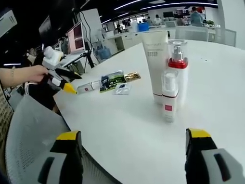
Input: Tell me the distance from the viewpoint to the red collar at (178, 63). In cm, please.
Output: It's 16.0 cm away.
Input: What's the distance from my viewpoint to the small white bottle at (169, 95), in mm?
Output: 164 mm.
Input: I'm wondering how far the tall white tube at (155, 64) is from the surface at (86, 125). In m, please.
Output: About 0.250 m.
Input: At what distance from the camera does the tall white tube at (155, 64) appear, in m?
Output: 0.202 m.
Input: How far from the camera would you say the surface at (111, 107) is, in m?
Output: Roughly 0.315 m from the viewpoint.
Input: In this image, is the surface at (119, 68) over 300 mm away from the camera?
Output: Yep
